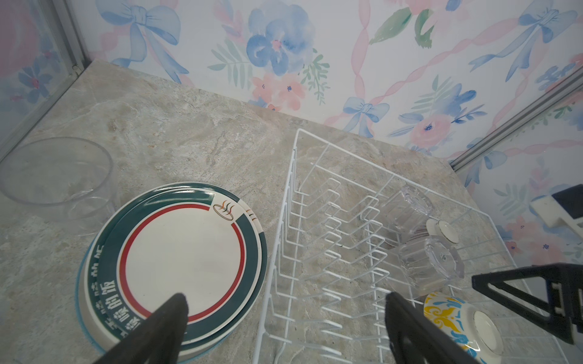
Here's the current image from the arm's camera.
1. pixel (323, 90) or pixel (220, 267) nearer to camera
Pixel (220, 267).
2. So how far away from us is pixel (192, 266) in this picture?
262 mm.
3. Are the camera and pixel (73, 14) separated by more than 200 mm? Return a boolean.
True
4. Are the camera and pixel (462, 150) separated by more than 610 mm? Return a boolean.
True
5. Guess how far pixel (204, 166) is from the lens.
379 mm.
